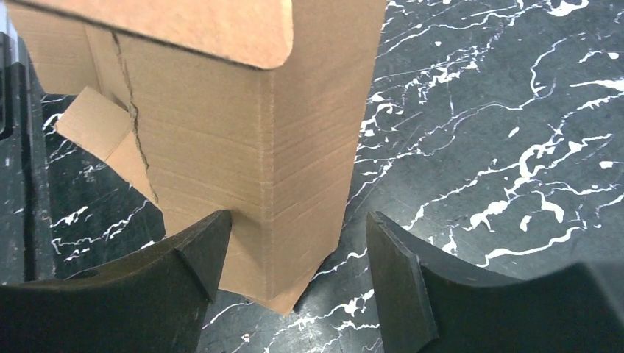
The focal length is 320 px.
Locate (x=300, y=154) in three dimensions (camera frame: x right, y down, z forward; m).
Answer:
(-0.005, -0.010, 0.134)

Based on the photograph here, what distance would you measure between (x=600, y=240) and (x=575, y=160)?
0.056m

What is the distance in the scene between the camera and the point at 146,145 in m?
0.142

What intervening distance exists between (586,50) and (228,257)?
0.995 feet

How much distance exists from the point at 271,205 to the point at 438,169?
0.156 m

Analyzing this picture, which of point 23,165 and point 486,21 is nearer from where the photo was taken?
point 486,21

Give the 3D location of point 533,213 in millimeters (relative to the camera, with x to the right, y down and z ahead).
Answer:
(151, 23, 217)

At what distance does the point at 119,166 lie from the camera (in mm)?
319

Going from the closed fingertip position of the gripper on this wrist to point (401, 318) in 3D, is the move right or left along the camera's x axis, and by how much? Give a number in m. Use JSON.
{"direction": "right", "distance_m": 0.034}

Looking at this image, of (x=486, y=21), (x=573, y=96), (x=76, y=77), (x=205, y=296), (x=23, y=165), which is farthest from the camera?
(x=23, y=165)

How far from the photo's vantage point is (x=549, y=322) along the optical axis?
0.041 meters

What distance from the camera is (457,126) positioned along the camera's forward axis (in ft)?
0.821

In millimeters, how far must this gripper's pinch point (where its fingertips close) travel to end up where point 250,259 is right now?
35

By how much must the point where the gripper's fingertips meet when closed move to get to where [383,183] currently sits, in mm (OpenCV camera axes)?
(63, -15, 101)

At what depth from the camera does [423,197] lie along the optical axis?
0.783 feet

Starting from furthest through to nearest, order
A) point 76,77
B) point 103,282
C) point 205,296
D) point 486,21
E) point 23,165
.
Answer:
point 23,165
point 76,77
point 486,21
point 205,296
point 103,282

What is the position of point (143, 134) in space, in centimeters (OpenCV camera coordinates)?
(-7.4, -2.0, 13.8)

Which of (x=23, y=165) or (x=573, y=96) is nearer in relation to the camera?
(x=573, y=96)

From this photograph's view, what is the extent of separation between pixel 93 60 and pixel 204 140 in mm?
274

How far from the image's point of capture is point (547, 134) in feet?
0.760

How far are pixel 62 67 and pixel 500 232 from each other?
0.417 metres

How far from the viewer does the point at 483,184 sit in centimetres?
23.1

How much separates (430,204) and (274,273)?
13.1 cm

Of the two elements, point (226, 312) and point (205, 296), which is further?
point (226, 312)

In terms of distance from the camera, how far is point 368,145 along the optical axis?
0.264m

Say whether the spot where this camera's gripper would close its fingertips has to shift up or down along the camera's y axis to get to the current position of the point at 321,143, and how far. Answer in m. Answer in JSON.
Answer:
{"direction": "up", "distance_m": 0.034}

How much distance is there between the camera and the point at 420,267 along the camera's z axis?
0.080m
